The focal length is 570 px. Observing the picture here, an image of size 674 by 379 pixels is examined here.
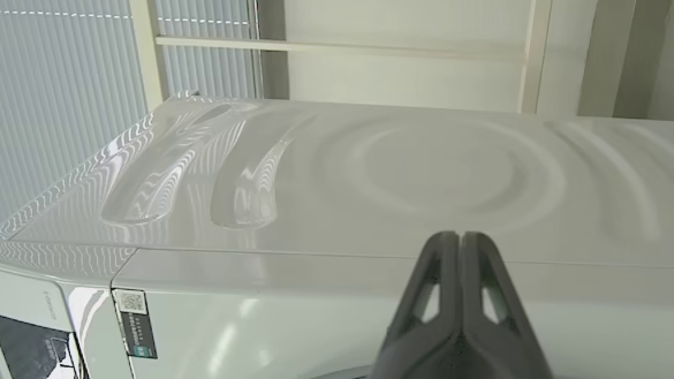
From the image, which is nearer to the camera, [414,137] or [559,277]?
[559,277]

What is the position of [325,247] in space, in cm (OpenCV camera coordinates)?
(-0.7, 4.6, 46.6)

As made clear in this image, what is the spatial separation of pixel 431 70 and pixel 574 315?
0.864 m

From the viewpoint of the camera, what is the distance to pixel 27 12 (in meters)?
1.283

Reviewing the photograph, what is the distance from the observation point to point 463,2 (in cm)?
111.1

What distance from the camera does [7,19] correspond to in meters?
1.297

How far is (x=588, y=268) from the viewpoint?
16.38 inches

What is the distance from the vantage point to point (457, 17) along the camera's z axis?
1.125 meters

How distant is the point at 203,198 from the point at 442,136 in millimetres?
274

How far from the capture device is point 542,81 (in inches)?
46.00

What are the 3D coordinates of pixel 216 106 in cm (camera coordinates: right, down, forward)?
(-14.8, -10.6, 75.2)

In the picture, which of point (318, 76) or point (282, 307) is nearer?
point (282, 307)

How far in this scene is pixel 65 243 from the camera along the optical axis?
1.600 ft

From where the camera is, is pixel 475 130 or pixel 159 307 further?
pixel 475 130

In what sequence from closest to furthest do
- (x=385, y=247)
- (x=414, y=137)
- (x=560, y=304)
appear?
1. (x=560, y=304)
2. (x=385, y=247)
3. (x=414, y=137)

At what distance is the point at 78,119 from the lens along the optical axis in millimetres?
1368

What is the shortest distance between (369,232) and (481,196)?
12.0cm

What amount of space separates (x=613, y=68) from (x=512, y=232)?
2.350 ft

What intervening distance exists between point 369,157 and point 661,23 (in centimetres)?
69.9

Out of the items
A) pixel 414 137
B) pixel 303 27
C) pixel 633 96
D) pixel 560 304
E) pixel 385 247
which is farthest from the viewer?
pixel 303 27

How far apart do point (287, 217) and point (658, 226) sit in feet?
1.067

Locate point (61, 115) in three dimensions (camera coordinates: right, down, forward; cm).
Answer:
(-59.9, -16.7, 137.3)

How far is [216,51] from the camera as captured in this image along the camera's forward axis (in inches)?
49.24
